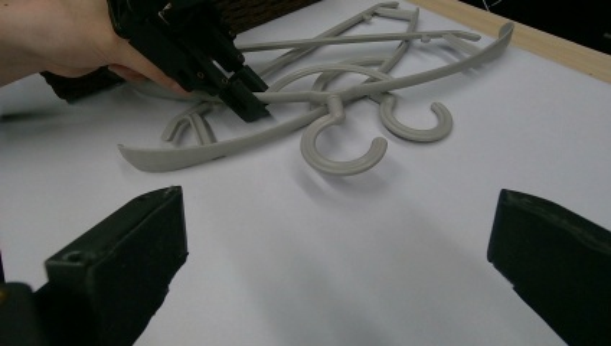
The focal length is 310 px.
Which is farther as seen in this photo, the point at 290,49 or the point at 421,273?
the point at 290,49

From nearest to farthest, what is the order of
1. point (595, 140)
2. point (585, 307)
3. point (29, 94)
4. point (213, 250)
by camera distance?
point (585, 307) → point (213, 250) → point (595, 140) → point (29, 94)

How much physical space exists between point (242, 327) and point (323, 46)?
311 mm

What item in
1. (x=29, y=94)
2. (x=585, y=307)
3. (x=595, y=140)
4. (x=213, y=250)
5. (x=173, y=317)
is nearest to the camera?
(x=585, y=307)

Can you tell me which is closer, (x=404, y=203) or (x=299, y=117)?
(x=404, y=203)

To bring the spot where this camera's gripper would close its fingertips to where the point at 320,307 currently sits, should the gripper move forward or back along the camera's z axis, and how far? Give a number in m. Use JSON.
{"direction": "forward", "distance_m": 0.076}

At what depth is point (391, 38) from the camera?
14.05 inches

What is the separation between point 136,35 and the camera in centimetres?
22.6

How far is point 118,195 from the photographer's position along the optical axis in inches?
9.86

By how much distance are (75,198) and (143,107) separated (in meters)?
0.111

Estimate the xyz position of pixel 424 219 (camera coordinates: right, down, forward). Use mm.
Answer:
(84, 33, 221)

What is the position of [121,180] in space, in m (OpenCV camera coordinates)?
(-0.152, 0.007, 0.259)

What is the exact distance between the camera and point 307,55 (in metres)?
0.361

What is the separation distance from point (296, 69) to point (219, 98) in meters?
0.093

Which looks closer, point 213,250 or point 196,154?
point 213,250

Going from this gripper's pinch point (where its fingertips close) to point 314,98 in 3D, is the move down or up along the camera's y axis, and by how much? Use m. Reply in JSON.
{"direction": "up", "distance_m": 0.074}

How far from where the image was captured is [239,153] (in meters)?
0.271

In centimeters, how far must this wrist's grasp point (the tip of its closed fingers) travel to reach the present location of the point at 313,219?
11.8

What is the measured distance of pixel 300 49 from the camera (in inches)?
14.19

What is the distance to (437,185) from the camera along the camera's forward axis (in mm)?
239

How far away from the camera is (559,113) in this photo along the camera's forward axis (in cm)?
28.0

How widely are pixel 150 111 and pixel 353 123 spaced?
0.201 metres

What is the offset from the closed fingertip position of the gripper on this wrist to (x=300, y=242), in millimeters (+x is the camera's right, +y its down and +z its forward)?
(-12, 42, 104)

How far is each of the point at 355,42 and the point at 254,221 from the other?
24.7 cm

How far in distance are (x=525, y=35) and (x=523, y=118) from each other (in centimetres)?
20.1

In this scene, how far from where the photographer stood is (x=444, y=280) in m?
0.194

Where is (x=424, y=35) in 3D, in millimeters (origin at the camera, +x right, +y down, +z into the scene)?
(133, -153, 347)
